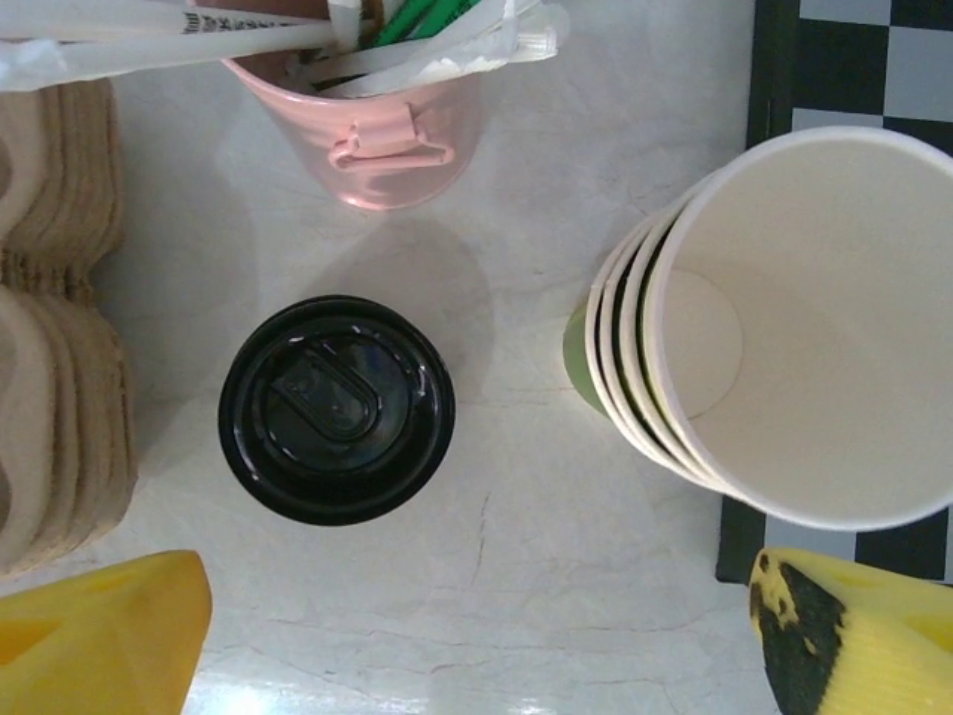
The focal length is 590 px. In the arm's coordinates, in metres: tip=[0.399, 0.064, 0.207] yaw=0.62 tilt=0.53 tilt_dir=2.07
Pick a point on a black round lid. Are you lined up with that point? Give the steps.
Black round lid: at (338, 410)
Where the gripper would land: (451, 458)
Error right in the image: about -0.047 m
Error up in the image: about 0.025 m
Image right, in the arm's axes = (cos(yaw), sin(yaw)) = (cos(0.62), sin(0.62)) = (0.814, 0.581)
Image up, in the arm's axes = (-sin(yaw), cos(yaw)) = (-0.581, 0.814)
Move = error right * image right + error up * image up = -0.047 * (0.814, 0.581) + 0.025 * (-0.581, 0.814) = (-0.053, -0.007) m
Goal = tip + move = (0.399, 0.064) + (-0.053, -0.007) = (0.346, 0.057) m
Distance to move = sqrt((-0.053)^2 + (-0.007)^2) = 0.053 m
Lined up (within 0.02 m)? 0.053 >= 0.02, so no
